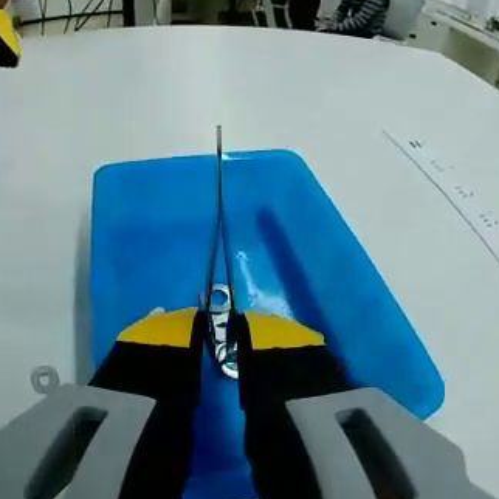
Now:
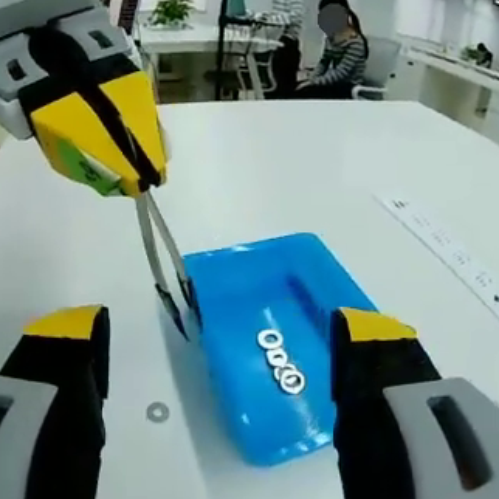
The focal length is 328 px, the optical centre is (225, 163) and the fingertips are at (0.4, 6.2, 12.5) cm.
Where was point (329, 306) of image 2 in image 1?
[304, 249]
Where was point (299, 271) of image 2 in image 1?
[272, 198]
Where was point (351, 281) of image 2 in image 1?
[337, 215]
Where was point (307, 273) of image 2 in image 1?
[282, 200]
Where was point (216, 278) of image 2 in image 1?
[169, 190]
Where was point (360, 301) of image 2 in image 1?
[346, 241]
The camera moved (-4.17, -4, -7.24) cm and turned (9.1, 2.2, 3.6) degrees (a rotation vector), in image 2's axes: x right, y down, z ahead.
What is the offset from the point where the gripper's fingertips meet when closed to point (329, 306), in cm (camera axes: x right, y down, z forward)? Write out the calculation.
In image 1: (304, 249)
Lens distortion: too large to triangulate
Estimated depth ≈ 24.2 cm
Right of the camera ≈ 8.6 cm
Down from the camera ≈ 11.8 cm
From the fingertips = (right, down, depth) − fingertips = (8.6, 11.8, 24.2) − (0.4, 6.2, 12.5) = (8.2, 5.6, 11.7) cm
Is that point where the fingertips would close? no
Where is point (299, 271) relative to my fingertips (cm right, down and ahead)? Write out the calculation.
In image 1: (272, 198)
Lens distortion: too large to triangulate
Estimated depth ≈ 28.1 cm
Right of the camera ≈ 6.8 cm
Down from the camera ≈ 9.9 cm
From the fingertips = (right, down, depth) − fingertips = (6.8, 9.9, 28.1) − (0.4, 6.2, 12.5) = (6.4, 3.7, 15.6) cm
Is that point where the fingertips would close? no
